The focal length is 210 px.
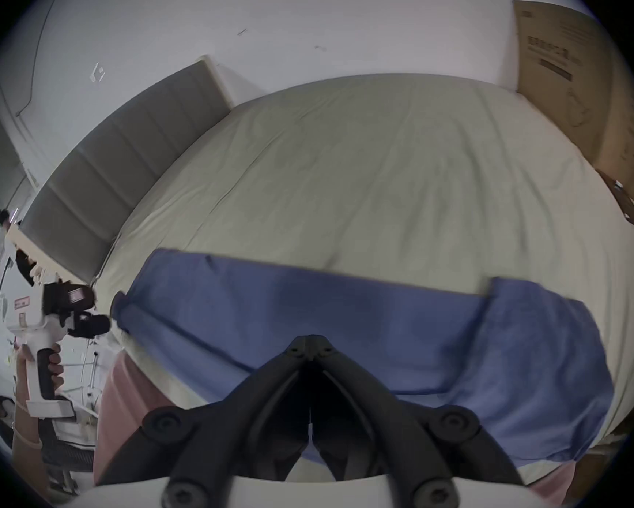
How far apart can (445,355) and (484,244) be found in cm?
13.0

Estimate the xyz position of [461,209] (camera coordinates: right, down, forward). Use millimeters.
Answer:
(180, -54, 214)

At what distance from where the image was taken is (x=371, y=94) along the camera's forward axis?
488 mm

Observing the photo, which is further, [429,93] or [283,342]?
[429,93]

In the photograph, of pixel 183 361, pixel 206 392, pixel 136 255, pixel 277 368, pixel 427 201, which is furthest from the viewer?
pixel 136 255

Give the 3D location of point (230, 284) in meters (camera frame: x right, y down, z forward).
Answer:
(-0.107, 0.038, 0.241)

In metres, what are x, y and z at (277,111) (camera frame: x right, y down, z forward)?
(-0.128, -0.479, 0.585)

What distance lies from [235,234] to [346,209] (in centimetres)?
16.5

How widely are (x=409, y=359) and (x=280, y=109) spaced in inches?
29.79

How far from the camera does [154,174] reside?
60.7 cm

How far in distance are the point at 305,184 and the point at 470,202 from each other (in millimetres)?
240

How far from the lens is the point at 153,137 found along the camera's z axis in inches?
22.05

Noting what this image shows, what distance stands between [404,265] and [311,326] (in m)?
0.11

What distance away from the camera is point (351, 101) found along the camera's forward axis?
48.1cm

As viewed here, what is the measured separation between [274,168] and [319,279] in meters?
0.25

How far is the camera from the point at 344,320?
0.18m

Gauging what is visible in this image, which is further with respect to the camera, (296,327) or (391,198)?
(391,198)

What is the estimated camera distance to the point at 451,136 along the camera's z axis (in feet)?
0.97

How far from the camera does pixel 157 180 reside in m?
0.63

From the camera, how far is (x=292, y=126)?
1.508 feet

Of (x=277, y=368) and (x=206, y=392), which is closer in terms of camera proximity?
(x=277, y=368)

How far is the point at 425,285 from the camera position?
0.18m

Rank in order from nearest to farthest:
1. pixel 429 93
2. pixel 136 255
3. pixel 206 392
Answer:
1. pixel 206 392
2. pixel 136 255
3. pixel 429 93
